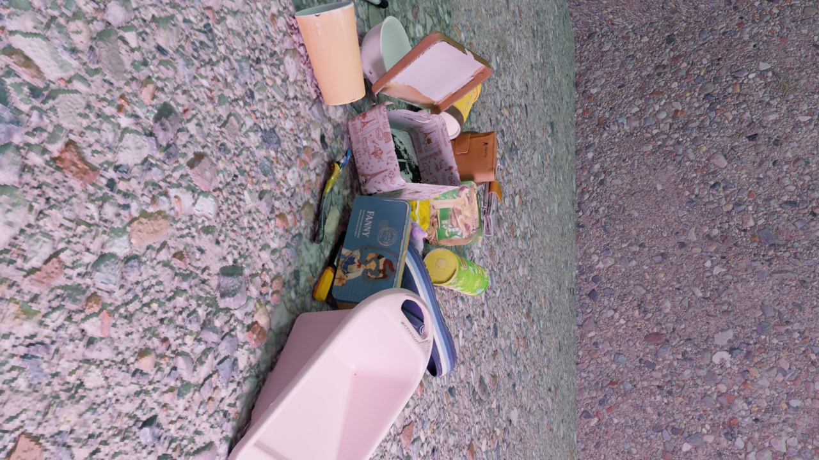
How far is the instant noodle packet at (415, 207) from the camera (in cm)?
102.3
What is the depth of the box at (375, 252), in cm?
82.9
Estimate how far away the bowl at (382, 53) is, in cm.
92.2
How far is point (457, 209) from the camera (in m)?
1.087
